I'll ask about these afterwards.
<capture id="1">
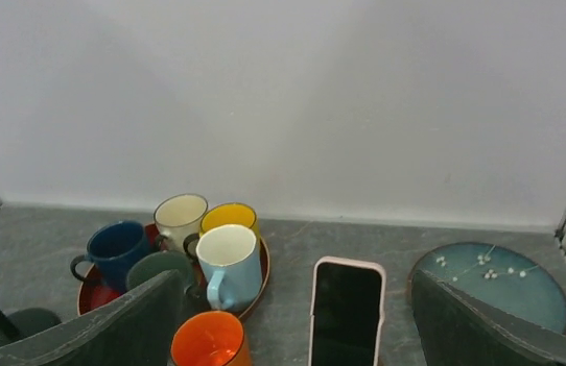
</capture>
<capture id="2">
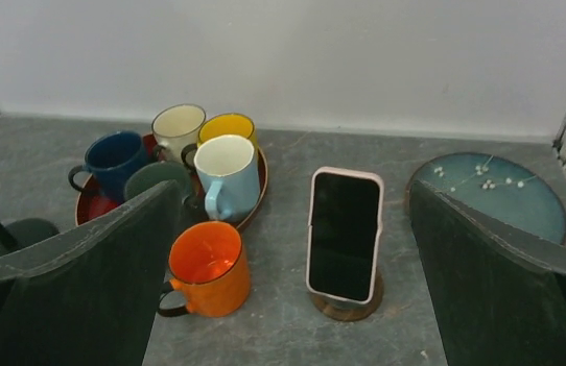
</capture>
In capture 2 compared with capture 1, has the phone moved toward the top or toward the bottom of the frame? toward the top
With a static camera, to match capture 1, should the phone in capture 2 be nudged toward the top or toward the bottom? toward the bottom
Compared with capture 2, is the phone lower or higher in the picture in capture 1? lower
